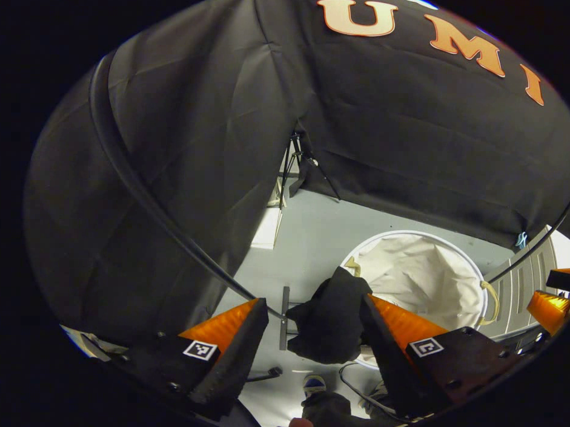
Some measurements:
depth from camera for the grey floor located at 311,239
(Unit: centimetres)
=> 82.9 centimetres.
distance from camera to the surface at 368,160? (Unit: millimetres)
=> Roughly 838 millimetres.
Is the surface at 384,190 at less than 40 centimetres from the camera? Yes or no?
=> no
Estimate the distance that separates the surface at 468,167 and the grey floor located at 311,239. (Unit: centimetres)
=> The distance is about 82.2 centimetres.
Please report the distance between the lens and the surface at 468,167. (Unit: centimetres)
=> Somewhere near 53.4 centimetres.
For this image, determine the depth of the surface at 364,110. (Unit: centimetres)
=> It's 67.6 centimetres away.
